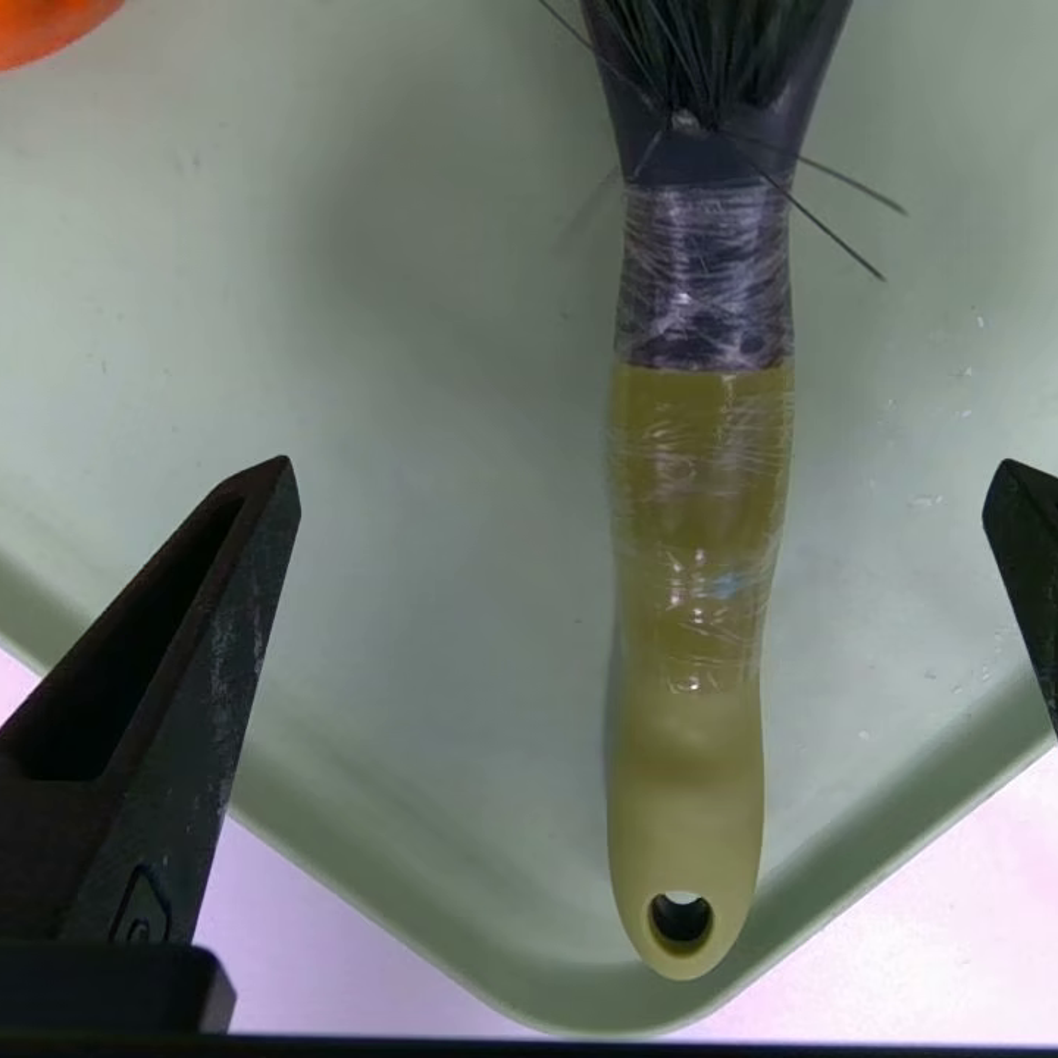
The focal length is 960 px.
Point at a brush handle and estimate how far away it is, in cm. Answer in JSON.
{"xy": [701, 409], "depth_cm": 13.6}
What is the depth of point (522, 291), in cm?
15.9
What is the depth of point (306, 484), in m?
0.17
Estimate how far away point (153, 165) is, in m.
0.16
